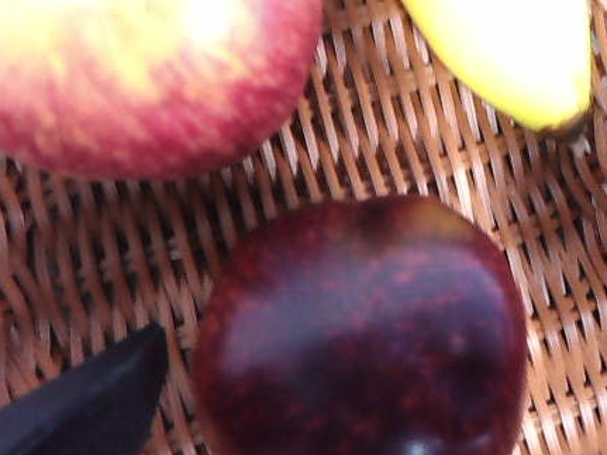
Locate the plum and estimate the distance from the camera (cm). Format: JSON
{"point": [362, 355], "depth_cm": 10}

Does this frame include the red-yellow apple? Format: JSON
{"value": true}

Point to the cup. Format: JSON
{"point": null}

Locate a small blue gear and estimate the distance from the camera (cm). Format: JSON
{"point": null, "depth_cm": null}

